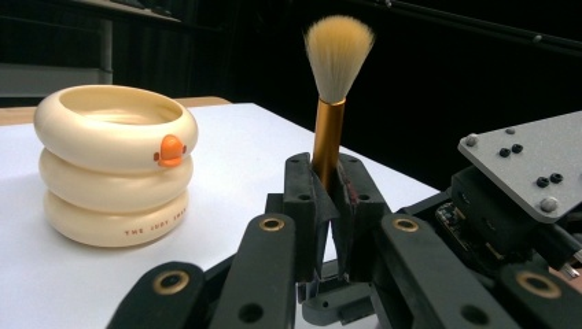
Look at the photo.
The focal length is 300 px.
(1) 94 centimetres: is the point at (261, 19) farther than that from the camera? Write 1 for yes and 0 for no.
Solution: 1
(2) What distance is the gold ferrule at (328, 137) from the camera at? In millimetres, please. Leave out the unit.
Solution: 95
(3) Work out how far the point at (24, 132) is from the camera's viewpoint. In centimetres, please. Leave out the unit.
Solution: 31.8
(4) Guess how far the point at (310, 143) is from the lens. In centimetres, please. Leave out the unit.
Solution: 53.2
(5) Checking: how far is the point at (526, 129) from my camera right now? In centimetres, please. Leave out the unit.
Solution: 15.6
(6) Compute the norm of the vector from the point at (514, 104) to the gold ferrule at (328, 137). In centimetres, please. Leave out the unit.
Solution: 104.7
